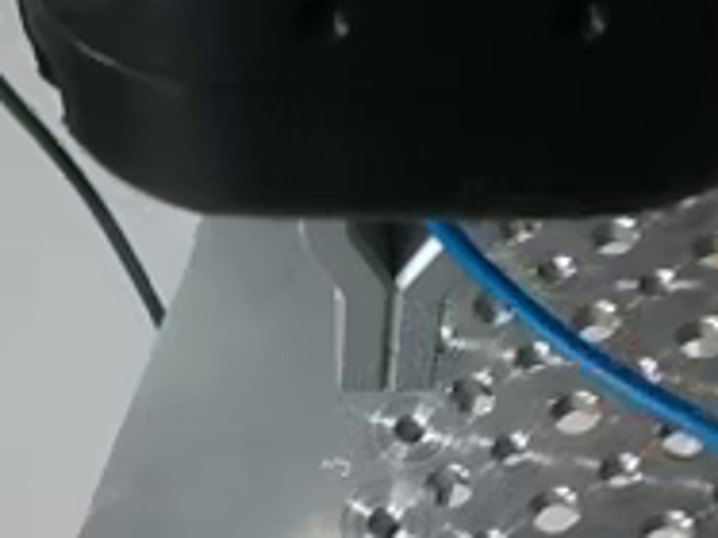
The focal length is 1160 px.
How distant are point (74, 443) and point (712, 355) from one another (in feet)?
2.846

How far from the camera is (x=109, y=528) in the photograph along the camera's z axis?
23.3 cm

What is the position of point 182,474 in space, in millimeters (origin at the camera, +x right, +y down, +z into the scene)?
(-36, 42, 236)

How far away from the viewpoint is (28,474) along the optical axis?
101.9cm

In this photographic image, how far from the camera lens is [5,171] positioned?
3.860 feet

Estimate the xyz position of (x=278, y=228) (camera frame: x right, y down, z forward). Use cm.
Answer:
(-1.8, -0.9, 26.1)

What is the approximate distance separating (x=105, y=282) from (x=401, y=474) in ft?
2.929

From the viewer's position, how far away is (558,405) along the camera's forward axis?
0.227 meters

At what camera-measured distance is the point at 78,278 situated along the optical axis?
1095 mm

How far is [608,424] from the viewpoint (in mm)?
222

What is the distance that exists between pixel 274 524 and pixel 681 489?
0.251ft

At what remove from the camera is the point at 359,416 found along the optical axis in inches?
9.23

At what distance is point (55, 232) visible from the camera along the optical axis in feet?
3.689

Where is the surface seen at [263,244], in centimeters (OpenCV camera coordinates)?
(-2.1, -0.6, 25.9)

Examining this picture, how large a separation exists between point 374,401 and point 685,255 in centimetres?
6.9

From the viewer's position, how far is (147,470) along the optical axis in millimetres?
238

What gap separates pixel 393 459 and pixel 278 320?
4.1 cm
